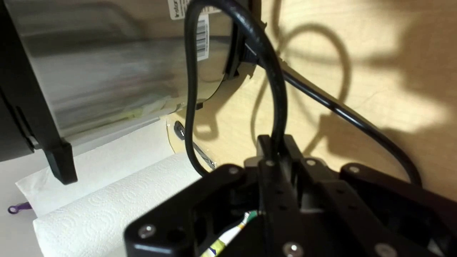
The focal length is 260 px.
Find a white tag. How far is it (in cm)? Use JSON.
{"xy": [202, 42], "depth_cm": 23.2}
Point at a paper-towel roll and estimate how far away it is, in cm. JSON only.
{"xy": [78, 230], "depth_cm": 40.4}
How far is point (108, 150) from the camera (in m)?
0.520
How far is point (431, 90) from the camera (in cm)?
18.4
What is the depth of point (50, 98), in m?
0.182
